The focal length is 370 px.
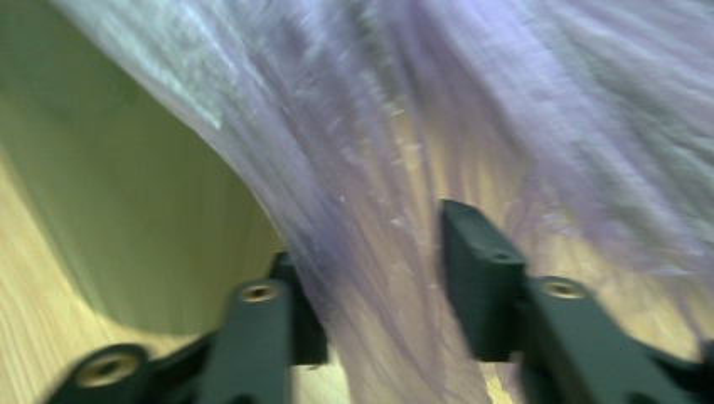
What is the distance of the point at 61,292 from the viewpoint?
0.205 meters

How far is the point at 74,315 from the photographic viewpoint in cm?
19.8

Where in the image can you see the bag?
(379, 219)

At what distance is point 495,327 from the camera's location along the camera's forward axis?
60 mm

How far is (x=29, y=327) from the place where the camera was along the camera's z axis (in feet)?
0.614

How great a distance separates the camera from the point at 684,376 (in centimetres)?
4.5

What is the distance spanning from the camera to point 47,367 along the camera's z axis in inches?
6.95

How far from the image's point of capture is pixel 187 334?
20.2cm

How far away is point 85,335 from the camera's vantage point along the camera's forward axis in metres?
0.192
